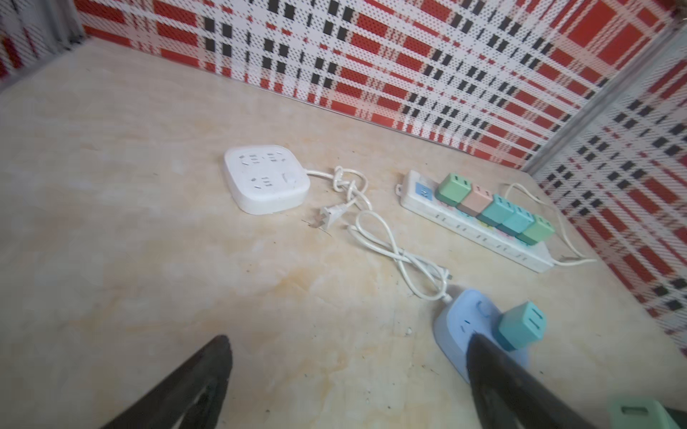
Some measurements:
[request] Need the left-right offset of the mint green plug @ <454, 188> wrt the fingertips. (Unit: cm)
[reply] 18.2 cm to the right.
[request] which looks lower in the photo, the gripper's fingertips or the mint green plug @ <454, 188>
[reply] The gripper's fingertips.
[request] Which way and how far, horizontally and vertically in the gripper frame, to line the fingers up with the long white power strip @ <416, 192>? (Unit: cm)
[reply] 12.1 cm to the right; 7.5 cm down.
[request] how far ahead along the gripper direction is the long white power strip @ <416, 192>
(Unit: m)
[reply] 0.329 m.
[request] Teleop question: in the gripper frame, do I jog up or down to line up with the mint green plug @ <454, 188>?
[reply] Down.
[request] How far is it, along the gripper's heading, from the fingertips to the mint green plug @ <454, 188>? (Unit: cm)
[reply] 31.9 cm.
